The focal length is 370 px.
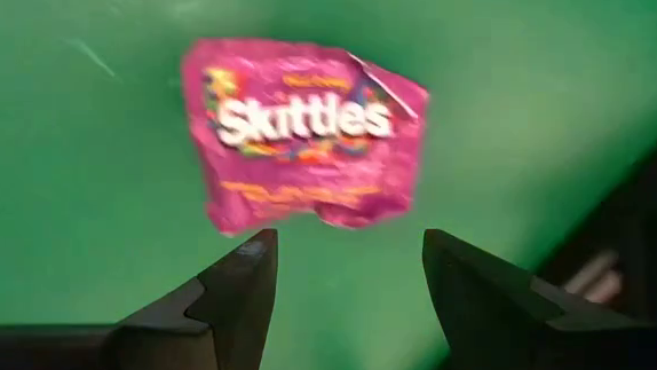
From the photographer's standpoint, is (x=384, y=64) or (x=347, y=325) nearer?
(x=384, y=64)

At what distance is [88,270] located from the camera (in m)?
0.160

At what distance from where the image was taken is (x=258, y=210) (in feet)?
0.470

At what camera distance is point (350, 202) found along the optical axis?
14.3 cm

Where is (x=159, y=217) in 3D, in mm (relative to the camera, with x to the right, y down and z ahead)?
(-68, 13, 150)

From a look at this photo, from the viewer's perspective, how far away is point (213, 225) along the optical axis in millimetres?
152

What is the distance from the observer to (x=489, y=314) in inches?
2.95

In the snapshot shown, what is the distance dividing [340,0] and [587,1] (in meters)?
0.083

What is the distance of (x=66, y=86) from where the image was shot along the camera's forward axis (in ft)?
0.400

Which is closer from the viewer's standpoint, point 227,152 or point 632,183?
point 227,152

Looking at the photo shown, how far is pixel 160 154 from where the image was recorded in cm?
13.7

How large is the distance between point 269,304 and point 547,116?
0.124 m

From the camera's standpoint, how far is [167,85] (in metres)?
0.125

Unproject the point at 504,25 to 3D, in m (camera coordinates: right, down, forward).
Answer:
(0.059, -0.053, 0.124)

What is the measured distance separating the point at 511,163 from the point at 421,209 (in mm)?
40

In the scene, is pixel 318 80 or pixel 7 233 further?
pixel 7 233

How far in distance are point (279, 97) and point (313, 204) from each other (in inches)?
1.69

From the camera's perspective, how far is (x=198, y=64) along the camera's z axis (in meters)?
0.117

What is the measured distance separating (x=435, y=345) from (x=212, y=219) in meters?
0.141

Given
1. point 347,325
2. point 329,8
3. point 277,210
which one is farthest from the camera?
point 347,325

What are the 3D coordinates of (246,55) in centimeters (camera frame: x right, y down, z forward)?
(-2.6, -4.1, 11.7)

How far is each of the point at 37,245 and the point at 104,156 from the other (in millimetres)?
55

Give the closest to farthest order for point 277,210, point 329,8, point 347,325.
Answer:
point 329,8 → point 277,210 → point 347,325
